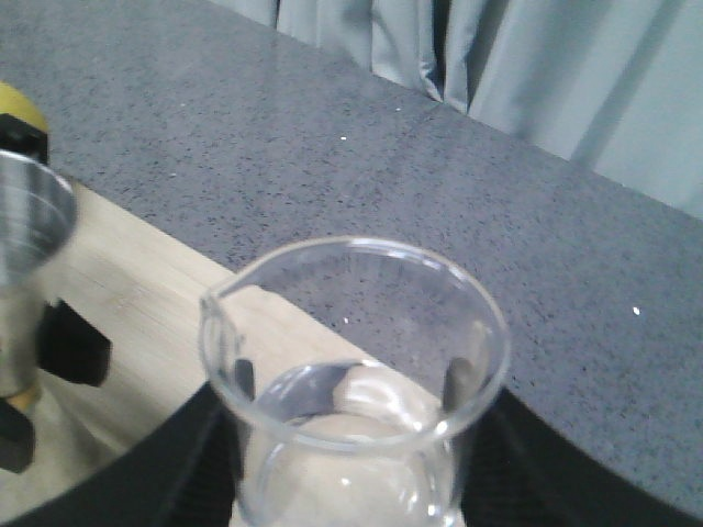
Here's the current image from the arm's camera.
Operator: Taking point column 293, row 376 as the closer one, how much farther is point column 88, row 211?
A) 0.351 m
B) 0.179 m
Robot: B)
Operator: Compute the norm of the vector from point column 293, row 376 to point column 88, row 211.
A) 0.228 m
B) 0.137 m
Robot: A)
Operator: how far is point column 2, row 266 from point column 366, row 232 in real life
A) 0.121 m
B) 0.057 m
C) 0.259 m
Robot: C)
